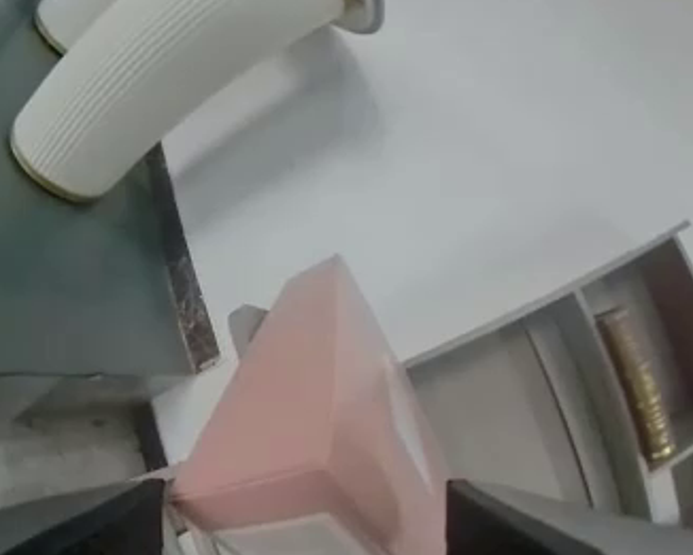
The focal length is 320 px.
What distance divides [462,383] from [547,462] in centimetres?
21.6

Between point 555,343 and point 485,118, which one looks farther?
point 485,118

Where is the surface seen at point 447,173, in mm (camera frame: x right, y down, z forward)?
(214, -223, 677)

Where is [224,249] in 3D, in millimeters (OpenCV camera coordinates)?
(-306, -76, 780)

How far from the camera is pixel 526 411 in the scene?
0.508m

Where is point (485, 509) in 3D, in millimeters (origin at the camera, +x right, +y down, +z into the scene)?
(40, 61, 70)

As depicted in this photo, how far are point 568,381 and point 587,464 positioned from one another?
0.155 m

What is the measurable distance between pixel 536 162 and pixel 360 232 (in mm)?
402

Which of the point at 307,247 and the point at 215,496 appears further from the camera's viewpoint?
the point at 307,247

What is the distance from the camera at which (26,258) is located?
1.355 ft

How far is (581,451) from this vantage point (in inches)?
17.85

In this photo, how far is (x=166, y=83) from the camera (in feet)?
1.692

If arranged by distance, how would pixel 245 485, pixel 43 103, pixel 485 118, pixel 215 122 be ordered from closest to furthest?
pixel 245 485
pixel 43 103
pixel 485 118
pixel 215 122

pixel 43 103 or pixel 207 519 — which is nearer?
pixel 207 519

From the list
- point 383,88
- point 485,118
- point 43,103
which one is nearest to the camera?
point 43,103

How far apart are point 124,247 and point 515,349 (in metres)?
0.876

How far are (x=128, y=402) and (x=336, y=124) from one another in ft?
2.892

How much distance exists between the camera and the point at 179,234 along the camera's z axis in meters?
0.828

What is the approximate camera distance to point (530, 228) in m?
0.602

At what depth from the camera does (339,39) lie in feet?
2.853

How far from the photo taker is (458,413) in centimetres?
53.9

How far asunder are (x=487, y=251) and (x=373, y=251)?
227 mm

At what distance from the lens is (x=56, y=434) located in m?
0.506
